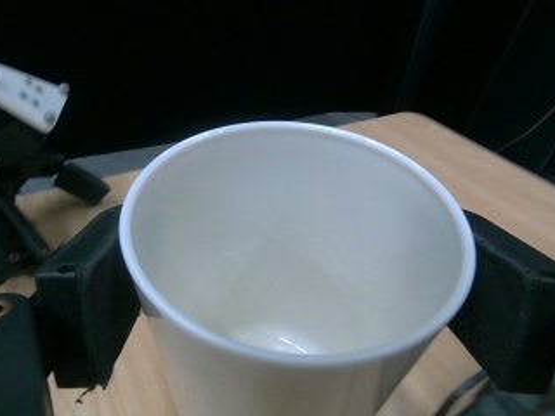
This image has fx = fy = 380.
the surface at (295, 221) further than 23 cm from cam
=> No.
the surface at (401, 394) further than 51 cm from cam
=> No.
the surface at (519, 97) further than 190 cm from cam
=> No.
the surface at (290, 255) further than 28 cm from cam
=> No.
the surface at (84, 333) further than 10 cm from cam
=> No.
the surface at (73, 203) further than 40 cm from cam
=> No.
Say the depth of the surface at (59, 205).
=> ~31.9 cm.
